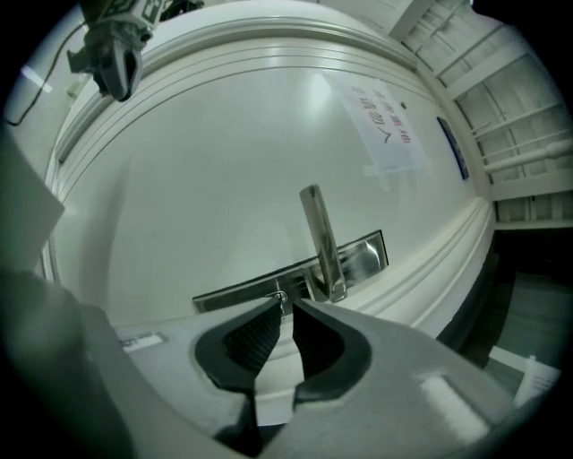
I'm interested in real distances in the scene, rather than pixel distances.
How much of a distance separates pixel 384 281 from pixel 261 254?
216 millimetres

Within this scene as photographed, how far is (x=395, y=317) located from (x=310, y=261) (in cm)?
17.9

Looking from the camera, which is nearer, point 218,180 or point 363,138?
point 218,180

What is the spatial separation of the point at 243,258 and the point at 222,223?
6.1 centimetres

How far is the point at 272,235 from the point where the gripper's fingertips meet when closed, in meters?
0.101

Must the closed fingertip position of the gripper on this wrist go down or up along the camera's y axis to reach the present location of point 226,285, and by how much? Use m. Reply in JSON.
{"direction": "down", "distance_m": 0.034}

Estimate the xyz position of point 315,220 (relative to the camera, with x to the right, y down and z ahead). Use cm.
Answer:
(2.8, -0.9, 13.4)

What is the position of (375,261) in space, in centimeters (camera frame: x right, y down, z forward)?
(15.1, 5.6, 20.4)

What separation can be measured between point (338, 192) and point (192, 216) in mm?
237

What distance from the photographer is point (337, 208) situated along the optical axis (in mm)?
206

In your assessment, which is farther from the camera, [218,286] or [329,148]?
[329,148]

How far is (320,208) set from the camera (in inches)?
5.13

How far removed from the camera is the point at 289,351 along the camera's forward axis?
0.515 ft

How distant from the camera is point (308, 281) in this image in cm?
18.8

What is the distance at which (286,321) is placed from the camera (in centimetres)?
17.8

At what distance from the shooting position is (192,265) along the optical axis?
18.3 centimetres

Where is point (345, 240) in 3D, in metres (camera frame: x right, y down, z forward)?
(0.093, 0.019, 0.207)

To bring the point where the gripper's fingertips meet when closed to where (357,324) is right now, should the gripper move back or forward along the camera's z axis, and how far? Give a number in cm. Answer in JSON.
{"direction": "back", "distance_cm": 4.5}

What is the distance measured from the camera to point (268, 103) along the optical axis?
7.81 inches

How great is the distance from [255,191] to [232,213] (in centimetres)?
4.8

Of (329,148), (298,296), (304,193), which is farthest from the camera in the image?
(329,148)

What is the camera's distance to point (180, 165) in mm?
183

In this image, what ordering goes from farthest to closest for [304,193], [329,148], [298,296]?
[329,148] → [298,296] → [304,193]

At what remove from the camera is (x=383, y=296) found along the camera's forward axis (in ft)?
0.597

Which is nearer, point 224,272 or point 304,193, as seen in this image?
point 304,193

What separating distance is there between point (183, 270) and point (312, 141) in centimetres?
30.3

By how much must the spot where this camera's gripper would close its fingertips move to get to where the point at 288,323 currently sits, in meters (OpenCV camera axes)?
(0.009, 0.087, 0.070)
